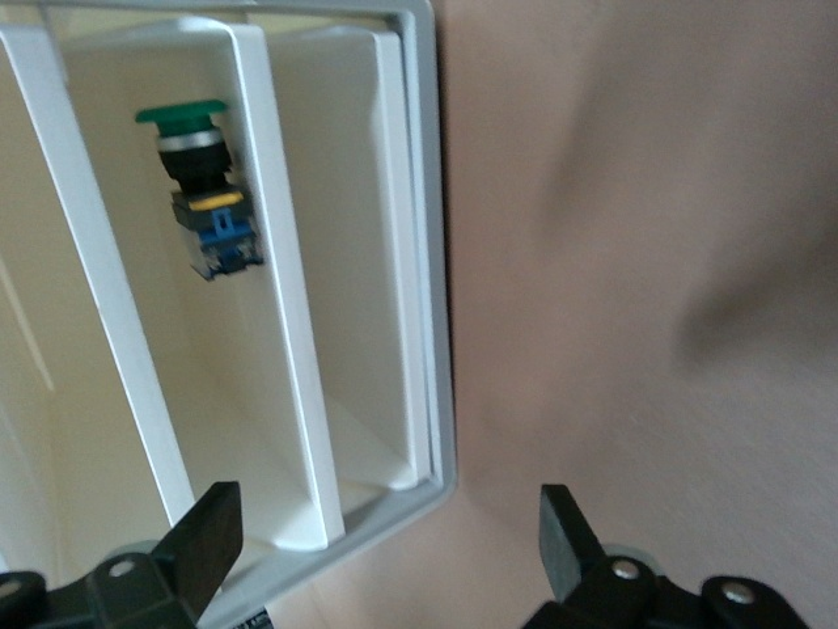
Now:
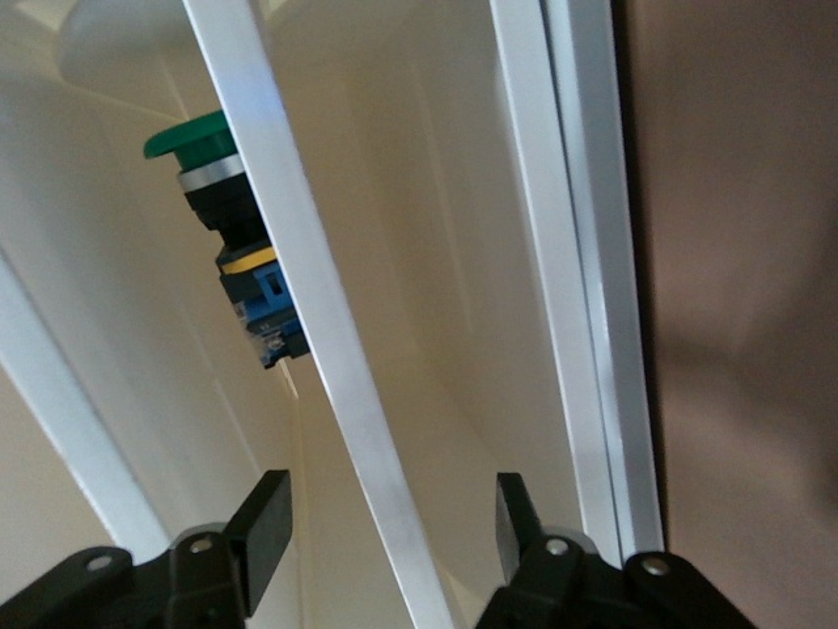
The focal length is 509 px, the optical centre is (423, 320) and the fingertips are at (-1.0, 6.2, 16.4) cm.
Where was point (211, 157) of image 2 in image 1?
[189, 130]
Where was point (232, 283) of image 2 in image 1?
[194, 216]
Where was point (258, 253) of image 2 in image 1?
[220, 198]
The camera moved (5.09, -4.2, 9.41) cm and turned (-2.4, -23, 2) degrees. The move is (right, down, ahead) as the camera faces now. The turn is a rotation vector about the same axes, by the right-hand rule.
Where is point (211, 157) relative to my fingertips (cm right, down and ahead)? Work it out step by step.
Match in image 1: (189, 130)
Lens distortion: small
With the camera's turn undone = (189, 130) rotated by (2.4, 23, -2) degrees = (400, 129)
Shift in x = 400 - 211 = 189 px
Pixels from centre = 400 - 423 = -23 px
Depth = (focal length * move right - pixels from centre * move ahead) / shift = (509 * 5.09 - (-23) * 9.41) / 189 = (2590.81 - (-216.43)) / 189 = 2807.24 / 189 = 14.9 cm
Right of the camera = (x - centre x) * depth / focal length = (211 - 423) * 14.9 / 509 = -6.2 cm
Down from the camera = (y - centre y) * depth / focal length = (157 - 320) * 14.9 / 509 = -4.8 cm
Offset = (right, down, depth) - fingertips = (-6.2, -4.8, 14.9) - (-1.0, 6.2, 16.4) = (-5.2, -11.0, -1.5) cm
Is that point where the fingertips would close? no
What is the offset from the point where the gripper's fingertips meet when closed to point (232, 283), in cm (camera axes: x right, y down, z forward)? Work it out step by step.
Match in image 1: (194, 216)
Lens distortion: small
With the camera's turn undone = (194, 216) rotated by (2.4, 23, -2) degrees = (408, 208)
Shift in x = 408 - 232 = 176 px
Pixels from centre = 408 - 423 = -15 px
Depth = (focal length * move right - pixels from centre * move ahead) / shift = (509 * 5.09 - (-15) * 9.41) / 176 = (2590.81 - (-141.15)) / 176 = 2731.96 / 176 = 15.5 cm
Right of the camera = (x - centre x) * depth / focal length = (232 - 423) * 15.5 / 509 = -5.8 cm
Down from the camera = (y - centre y) * depth / focal length = (283 - 320) * 15.5 / 509 = -1.1 cm
Offset = (right, down, depth) - fingertips = (-5.8, -1.1, 15.5) - (-1.0, 6.2, 16.4) = (-4.8, -7.3, -0.9) cm
Is that point where the fingertips would close? no
